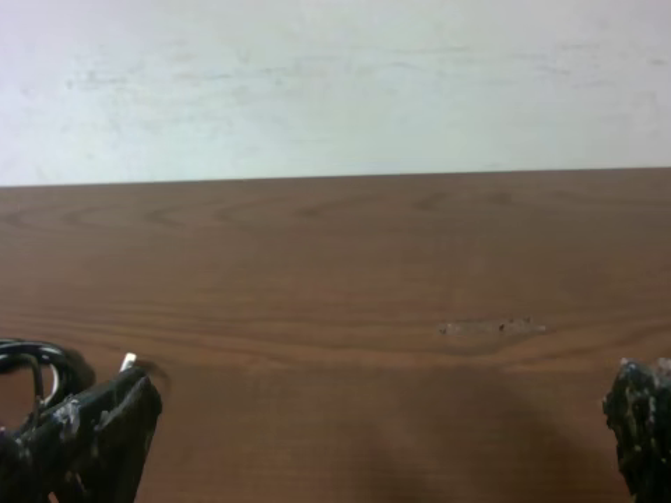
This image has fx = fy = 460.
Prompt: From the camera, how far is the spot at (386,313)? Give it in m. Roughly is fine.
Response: 0.37

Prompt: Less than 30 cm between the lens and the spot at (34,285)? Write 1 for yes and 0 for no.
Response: 0

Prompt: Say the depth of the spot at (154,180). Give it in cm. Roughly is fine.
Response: 68

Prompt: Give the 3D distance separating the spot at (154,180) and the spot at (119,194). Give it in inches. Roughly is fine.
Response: 2

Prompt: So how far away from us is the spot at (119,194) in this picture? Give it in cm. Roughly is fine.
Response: 65

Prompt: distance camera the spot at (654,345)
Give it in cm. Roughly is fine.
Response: 31

